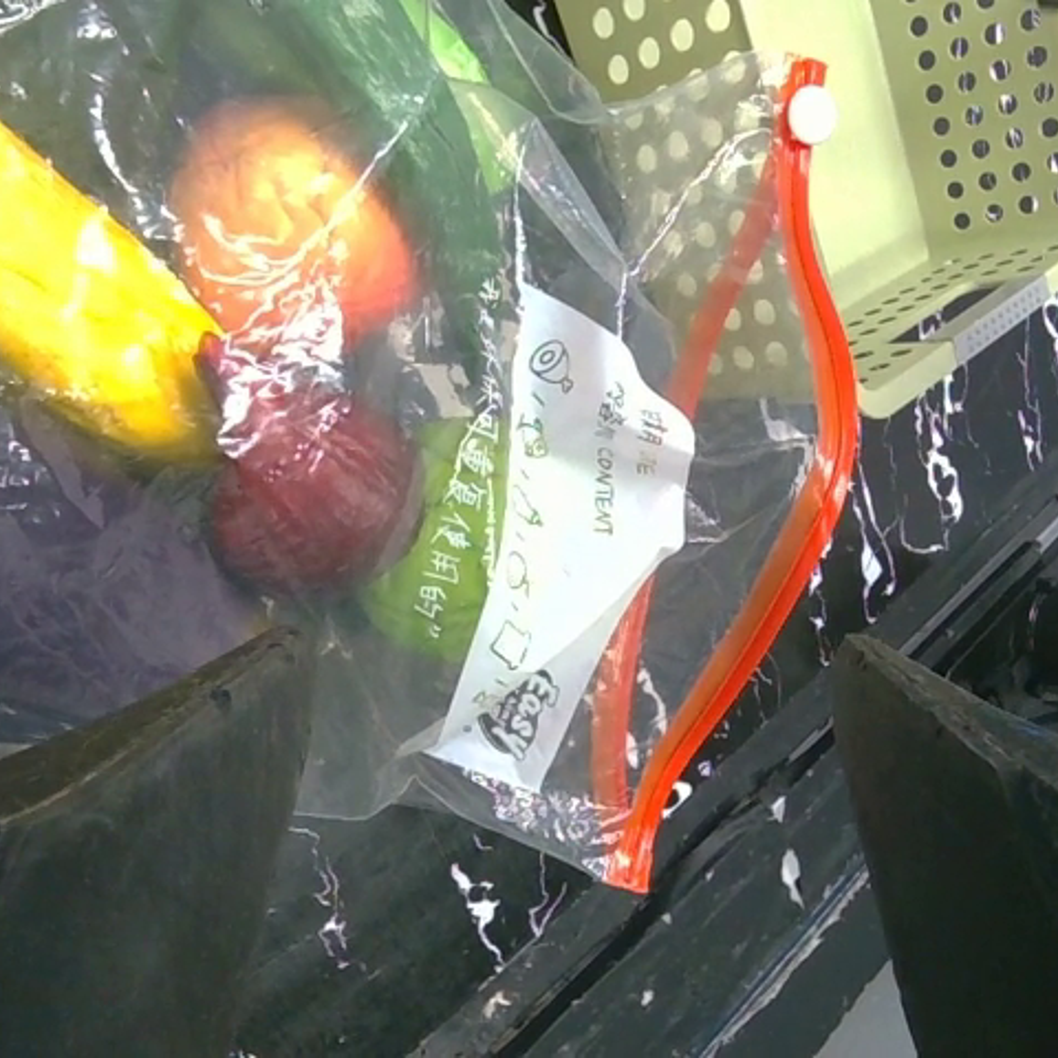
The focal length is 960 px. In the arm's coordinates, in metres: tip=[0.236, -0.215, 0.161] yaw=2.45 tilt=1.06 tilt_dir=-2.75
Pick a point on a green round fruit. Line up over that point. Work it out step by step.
Green round fruit: pixel (424, 600)
Going straight down, the gripper lands at: (341, 618)
Offset right in the image ≈ 0.017 m
Offset up in the image ≈ 0.003 m
Image right, in the arm's axes = (cos(yaw), sin(yaw)) = (cos(2.45), sin(2.45)) = (-0.770, 0.638)
Image up, in the arm's axes = (-sin(yaw), cos(yaw)) = (-0.638, -0.770)
Move = offset right · image right + offset up · image up = 0.017 · (-0.770, 0.638) + 0.003 · (-0.638, -0.770) = (-0.015, 0.009) m
Target = tip + move = (0.236, -0.215) + (-0.015, 0.009) = (0.221, -0.206) m
Distance to move = √((-0.015)² + 0.009²) = 0.017 m
Already lined up (within 0.02 m)? 0.017 < 0.02, so yes
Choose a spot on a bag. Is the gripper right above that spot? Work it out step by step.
Bag: pixel (214, 320)
Going straight down, the gripper lands at: (341, 618)
Offset right in the image ≈ -0.024 m
Offset up in the image ≈ 0.065 m
Image right, in the arm's axes = (cos(yaw), sin(yaw)) = (cos(2.45), sin(2.45)) = (-0.770, 0.638)
Image up, in the arm's axes = (-sin(yaw), cos(yaw)) = (-0.638, -0.770)
Move = offset right · image right + offset up · image up = -0.024 · (-0.770, 0.638) + 0.065 · (-0.638, -0.770) = (-0.023, -0.065) m
Target = tip + move = (0.236, -0.215) + (-0.023, -0.065) = (0.213, -0.280) m
Distance to move = √((-0.023)² + (-0.065)²) = 0.069 m
Lined up (within 0.02 m)? 0.069 ≥ 0.02, so no
